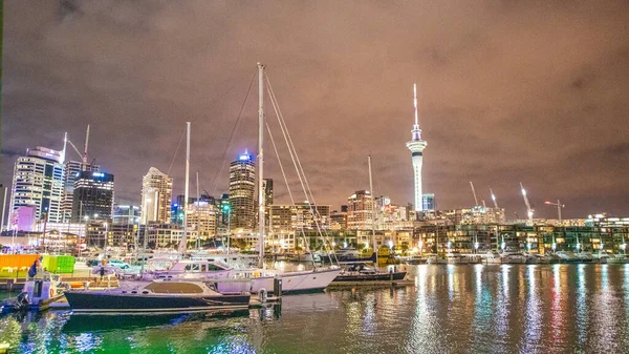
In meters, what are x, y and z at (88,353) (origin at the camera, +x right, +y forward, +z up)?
(-11.97, 21.77, -9.33)

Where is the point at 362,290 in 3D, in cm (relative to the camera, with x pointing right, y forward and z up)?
(592, 5097, -1405)

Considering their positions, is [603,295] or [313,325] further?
[603,295]

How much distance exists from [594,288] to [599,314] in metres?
24.5

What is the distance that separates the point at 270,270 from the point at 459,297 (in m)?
20.6

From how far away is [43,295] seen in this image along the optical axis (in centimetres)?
3359

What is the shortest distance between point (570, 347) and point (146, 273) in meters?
35.0

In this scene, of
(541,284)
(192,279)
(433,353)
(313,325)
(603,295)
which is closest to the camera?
(433,353)

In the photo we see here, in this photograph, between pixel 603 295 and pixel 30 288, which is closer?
pixel 30 288

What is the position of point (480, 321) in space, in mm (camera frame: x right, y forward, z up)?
(12405, 30672, -10801)

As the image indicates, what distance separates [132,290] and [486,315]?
1107 inches

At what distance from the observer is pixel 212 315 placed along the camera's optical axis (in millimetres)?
32062

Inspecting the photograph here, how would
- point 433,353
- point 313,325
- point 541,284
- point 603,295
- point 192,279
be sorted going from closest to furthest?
1. point 433,353
2. point 313,325
3. point 192,279
4. point 603,295
5. point 541,284

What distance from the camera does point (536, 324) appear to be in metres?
29.8

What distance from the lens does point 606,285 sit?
5856 centimetres

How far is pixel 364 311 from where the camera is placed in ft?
116

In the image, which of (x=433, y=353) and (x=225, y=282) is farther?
(x=225, y=282)

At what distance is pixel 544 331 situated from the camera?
27516mm

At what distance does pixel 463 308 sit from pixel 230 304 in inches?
816

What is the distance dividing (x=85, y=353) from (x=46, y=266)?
3209 cm

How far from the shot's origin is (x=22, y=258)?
1767 inches

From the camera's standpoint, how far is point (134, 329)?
27641 mm

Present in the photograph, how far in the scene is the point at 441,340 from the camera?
81.4ft
